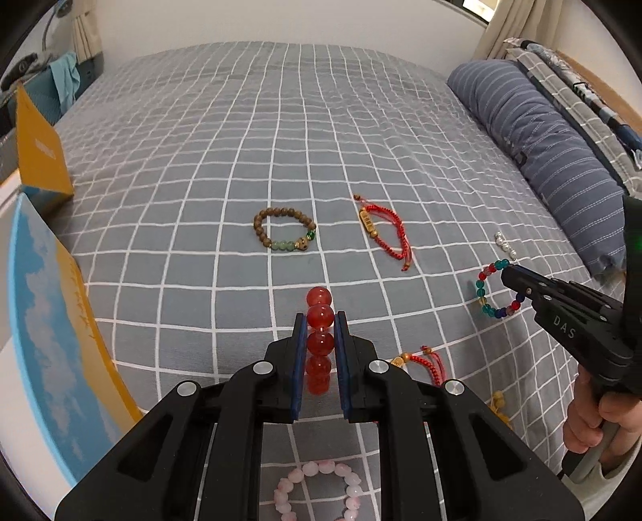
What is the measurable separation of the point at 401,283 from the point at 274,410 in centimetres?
19.3

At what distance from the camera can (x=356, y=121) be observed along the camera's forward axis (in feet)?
1.423

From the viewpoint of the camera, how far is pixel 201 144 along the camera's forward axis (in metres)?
0.319

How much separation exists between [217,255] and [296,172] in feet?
0.507

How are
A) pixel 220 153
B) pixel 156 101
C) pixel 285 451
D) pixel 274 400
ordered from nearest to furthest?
pixel 274 400 → pixel 285 451 → pixel 220 153 → pixel 156 101

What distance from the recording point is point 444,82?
0.713m

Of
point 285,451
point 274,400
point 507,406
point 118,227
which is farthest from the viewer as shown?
point 118,227

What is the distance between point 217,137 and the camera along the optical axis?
0.336 metres

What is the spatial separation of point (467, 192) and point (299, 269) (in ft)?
1.094

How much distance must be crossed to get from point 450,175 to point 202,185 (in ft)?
1.328

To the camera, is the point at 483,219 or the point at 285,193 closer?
the point at 285,193

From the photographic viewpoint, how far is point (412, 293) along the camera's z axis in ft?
0.739

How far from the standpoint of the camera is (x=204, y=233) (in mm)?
228

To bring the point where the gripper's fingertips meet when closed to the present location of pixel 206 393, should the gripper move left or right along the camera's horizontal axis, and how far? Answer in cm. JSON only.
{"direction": "left", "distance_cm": 3.6}

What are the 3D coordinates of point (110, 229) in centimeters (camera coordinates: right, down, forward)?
(-24.3, -4.0, 20.8)

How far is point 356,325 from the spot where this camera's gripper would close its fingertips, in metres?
0.077

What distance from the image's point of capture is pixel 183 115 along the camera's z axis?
37.7cm

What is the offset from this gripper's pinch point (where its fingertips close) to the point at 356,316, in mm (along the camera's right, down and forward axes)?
(31, 10, 73)

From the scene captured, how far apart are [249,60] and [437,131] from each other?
596 mm

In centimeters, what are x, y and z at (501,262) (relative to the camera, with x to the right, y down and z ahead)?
(17.6, -0.1, 19.3)

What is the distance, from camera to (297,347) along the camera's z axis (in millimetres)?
88

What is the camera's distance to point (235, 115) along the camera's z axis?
0.388 meters

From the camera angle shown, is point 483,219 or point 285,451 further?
point 483,219

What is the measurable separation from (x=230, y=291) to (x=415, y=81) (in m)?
0.909

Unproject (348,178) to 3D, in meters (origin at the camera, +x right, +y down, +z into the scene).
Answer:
(0.039, -0.113, 0.314)

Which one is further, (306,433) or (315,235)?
(315,235)

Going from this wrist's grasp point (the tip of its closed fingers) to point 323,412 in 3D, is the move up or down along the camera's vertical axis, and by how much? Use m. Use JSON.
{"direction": "down", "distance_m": 0.076}
